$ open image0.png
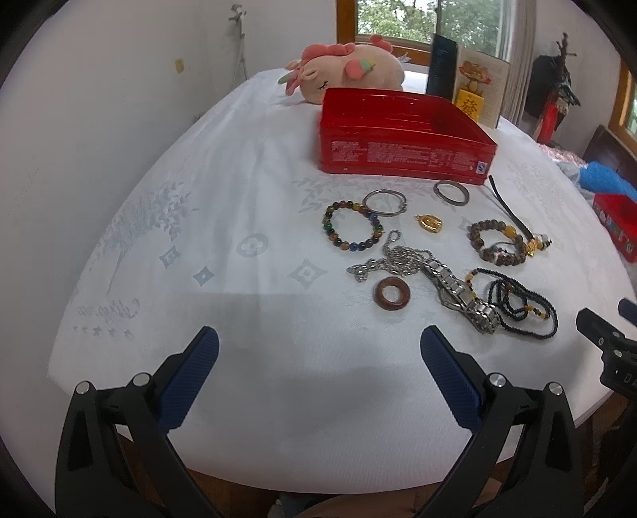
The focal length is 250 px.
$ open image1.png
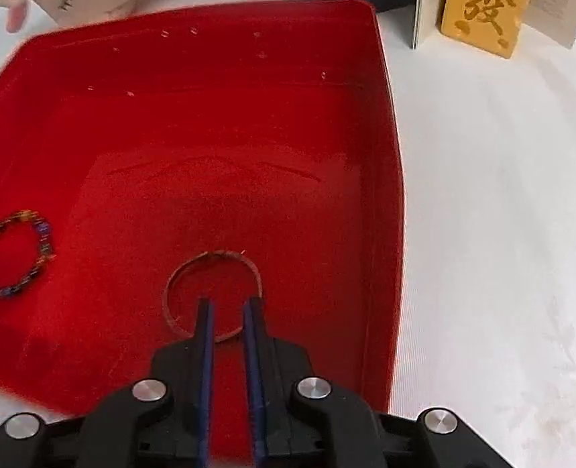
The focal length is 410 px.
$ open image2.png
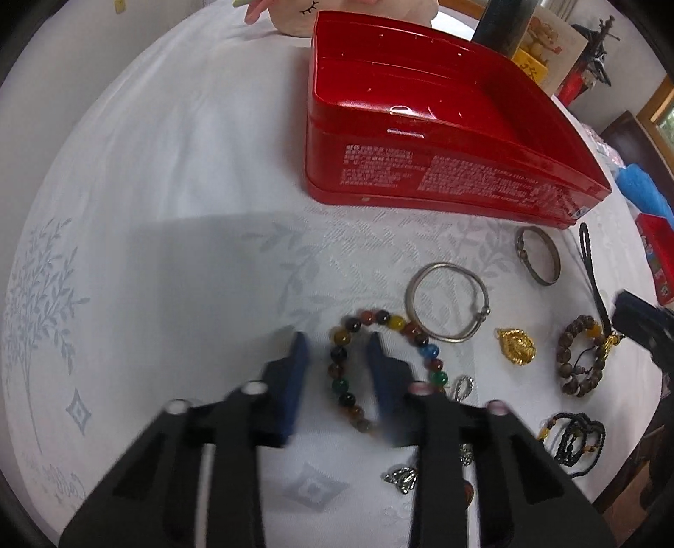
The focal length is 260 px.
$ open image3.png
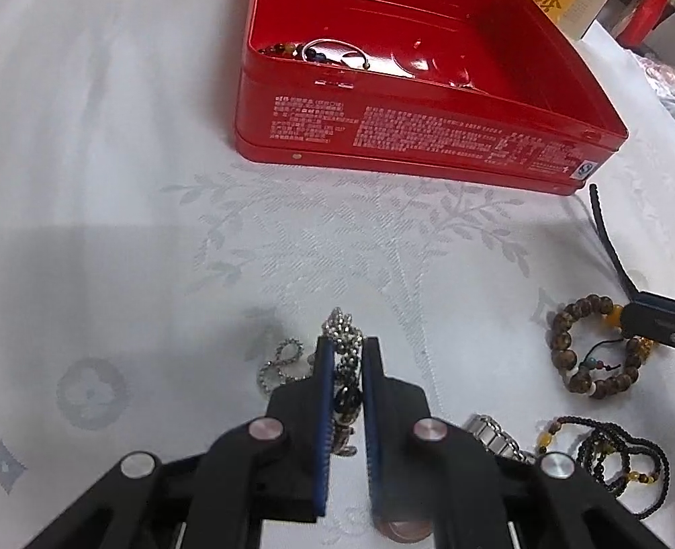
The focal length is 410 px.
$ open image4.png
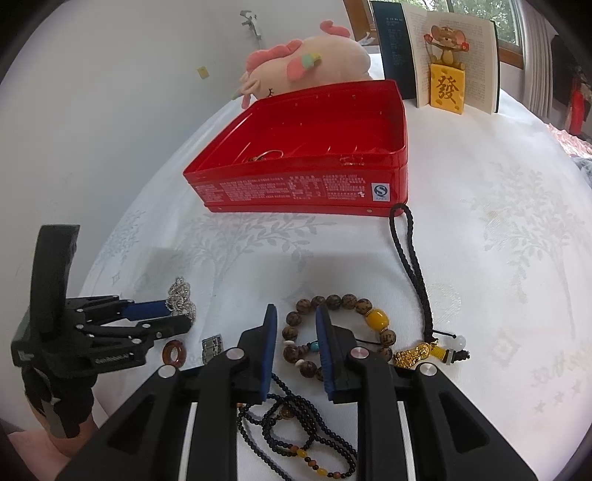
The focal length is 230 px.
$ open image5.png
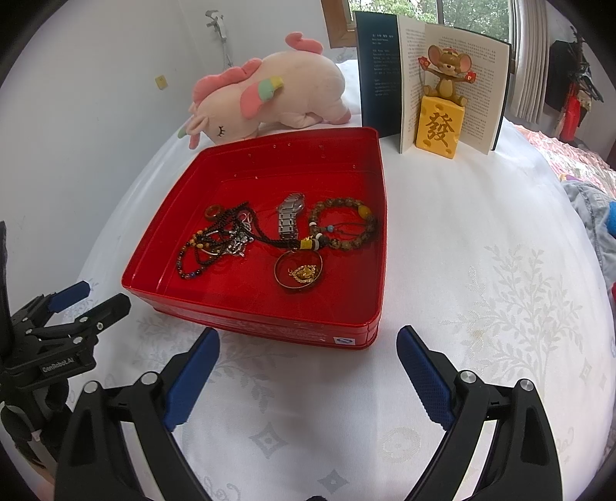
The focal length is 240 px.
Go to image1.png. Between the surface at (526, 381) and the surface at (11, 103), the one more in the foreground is the surface at (526, 381).
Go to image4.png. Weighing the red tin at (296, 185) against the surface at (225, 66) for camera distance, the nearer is the red tin at (296, 185).
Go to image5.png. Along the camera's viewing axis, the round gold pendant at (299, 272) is 0.23 m out.
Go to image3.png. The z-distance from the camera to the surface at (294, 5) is 0.30 m.
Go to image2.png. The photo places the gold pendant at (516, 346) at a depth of 0.13 m.
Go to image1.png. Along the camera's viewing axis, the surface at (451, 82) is 0.26 m out.
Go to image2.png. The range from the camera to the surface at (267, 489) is 0.09 m.
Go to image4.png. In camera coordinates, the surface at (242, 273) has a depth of 0.21 m.
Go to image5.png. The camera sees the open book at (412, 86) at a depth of 0.23 m.
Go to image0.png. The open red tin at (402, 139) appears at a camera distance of 0.26 m.
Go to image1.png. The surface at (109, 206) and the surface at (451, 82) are 0.25 m apart.
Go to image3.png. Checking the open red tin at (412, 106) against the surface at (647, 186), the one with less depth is the open red tin at (412, 106).
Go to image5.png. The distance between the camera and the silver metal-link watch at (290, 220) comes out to 0.24 m.
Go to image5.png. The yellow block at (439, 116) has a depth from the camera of 0.25 m.
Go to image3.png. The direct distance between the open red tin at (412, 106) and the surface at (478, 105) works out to 0.04 m.
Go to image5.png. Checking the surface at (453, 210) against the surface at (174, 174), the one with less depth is the surface at (453, 210).
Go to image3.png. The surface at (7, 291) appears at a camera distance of 0.15 m.
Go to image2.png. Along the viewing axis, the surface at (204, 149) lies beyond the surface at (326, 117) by 0.07 m.
